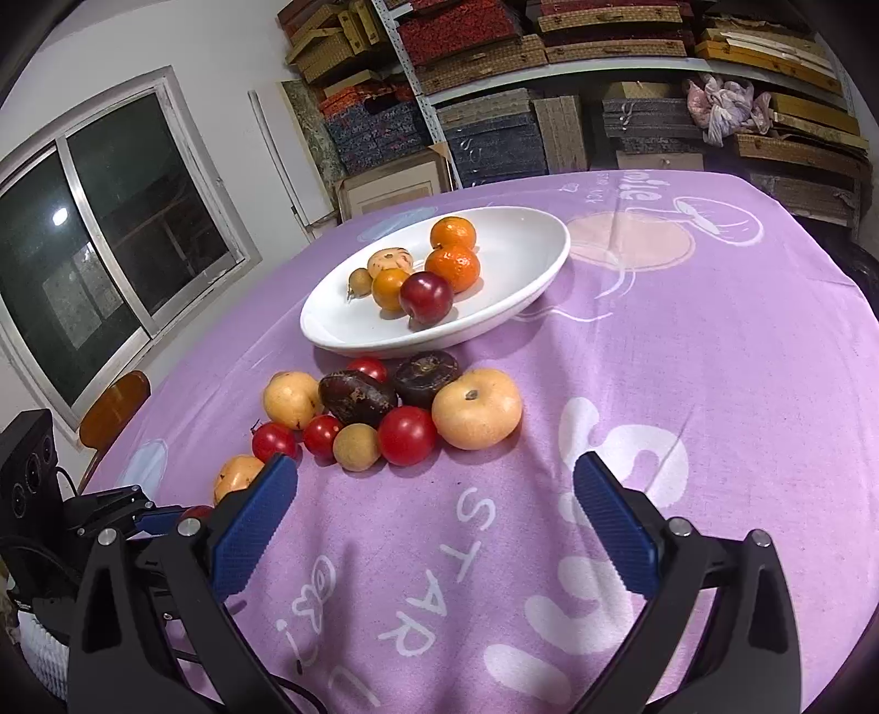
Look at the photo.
For the purple printed cloth at (697,343) to come late in a sideways sweep across the picture, which side should the sweep start on, right or left?
left
Of left or right, which half of the picture contains the part of the purple printed cloth at (697,343)?
right
